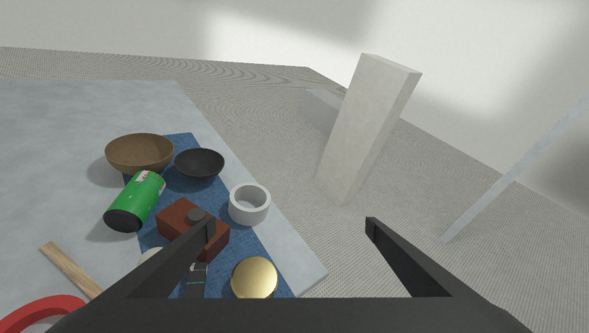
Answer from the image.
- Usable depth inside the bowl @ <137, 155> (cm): 6.1 centimeters
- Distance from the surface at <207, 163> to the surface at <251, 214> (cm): 23.0 centimeters
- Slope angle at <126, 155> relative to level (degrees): 46 degrees
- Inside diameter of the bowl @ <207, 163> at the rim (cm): 11.6 centimeters
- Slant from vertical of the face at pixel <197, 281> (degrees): 90 degrees
